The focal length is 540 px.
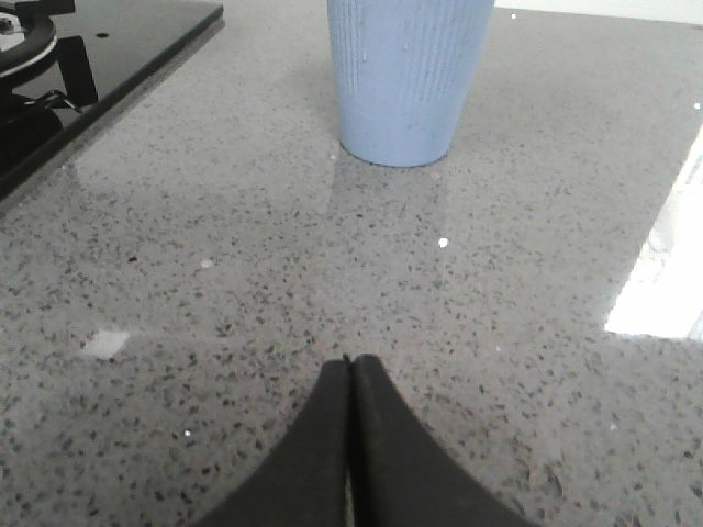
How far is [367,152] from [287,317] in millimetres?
112

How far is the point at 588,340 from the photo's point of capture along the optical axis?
174 millimetres

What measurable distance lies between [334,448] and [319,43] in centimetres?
37.5

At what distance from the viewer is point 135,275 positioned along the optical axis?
0.19 meters

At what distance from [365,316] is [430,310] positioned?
2.2 centimetres

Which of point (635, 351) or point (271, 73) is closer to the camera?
point (635, 351)

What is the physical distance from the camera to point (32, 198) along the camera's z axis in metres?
0.22

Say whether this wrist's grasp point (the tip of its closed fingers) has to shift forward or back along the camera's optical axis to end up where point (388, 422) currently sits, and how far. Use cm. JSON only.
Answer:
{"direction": "back", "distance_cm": 3.1}

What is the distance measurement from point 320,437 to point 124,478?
0.239 feet

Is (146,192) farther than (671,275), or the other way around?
(146,192)

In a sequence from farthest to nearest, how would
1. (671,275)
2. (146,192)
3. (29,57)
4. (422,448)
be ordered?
(29,57)
(146,192)
(671,275)
(422,448)

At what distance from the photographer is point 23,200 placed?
8.58 inches

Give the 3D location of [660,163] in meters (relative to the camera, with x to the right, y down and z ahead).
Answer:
(0.156, -0.046, 0.278)

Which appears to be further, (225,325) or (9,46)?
(9,46)

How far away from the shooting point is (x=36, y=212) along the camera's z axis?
212 mm

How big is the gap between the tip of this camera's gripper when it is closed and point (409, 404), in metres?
0.04

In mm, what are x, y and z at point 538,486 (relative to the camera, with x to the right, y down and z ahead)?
(45, 58, 133)

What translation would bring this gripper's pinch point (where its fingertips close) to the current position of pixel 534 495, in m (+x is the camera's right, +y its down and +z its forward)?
(0.043, 0.027, 0.014)

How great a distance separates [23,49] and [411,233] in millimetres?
265

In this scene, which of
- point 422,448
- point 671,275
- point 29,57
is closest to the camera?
point 422,448

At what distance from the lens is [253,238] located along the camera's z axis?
20.7 centimetres

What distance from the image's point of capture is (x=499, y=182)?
252mm

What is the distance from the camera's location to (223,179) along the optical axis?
0.24 m

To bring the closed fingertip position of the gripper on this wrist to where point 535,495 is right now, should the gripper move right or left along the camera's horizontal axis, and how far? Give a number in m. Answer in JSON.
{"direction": "right", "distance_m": 0.043}

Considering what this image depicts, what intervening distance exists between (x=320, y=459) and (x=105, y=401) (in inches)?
3.70

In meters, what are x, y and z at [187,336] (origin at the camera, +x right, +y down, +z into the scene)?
(-0.052, 0.026, 0.166)

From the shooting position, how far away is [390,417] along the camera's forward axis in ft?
0.29
